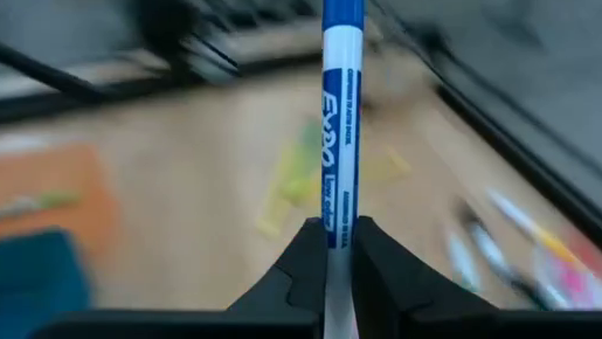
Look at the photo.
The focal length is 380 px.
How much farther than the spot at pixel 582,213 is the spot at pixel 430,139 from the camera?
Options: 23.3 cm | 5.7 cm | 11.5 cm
11.5 cm
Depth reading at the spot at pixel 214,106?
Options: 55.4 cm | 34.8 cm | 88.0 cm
55.4 cm
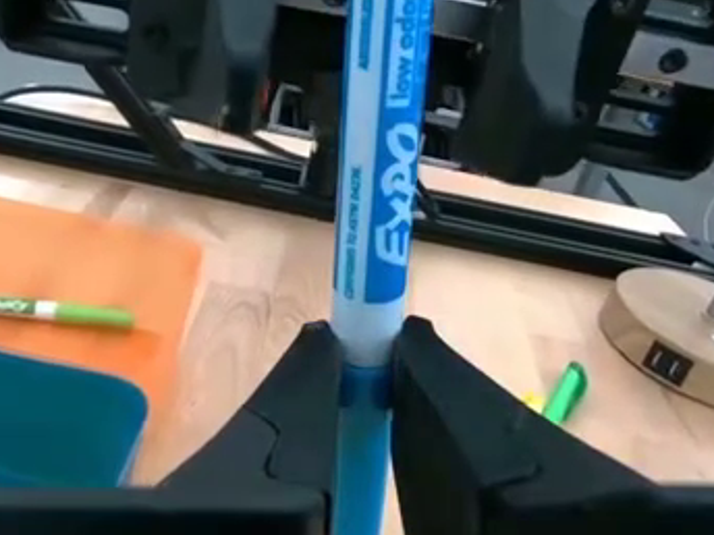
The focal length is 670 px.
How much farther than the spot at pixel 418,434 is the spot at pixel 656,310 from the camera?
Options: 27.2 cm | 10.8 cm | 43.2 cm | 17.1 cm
43.2 cm
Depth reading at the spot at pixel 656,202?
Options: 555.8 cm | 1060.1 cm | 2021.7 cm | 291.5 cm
291.5 cm
